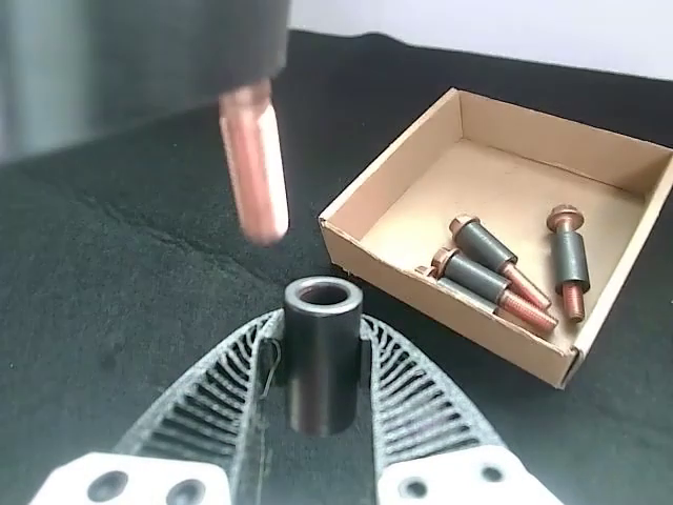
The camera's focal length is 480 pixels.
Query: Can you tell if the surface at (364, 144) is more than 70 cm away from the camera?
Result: No.
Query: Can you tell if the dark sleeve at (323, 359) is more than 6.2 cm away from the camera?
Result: Yes.
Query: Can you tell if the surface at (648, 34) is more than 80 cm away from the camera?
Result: No.
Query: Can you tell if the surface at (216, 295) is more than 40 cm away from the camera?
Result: No.
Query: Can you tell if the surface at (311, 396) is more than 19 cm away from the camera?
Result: No.
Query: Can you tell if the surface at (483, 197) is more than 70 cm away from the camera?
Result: No.
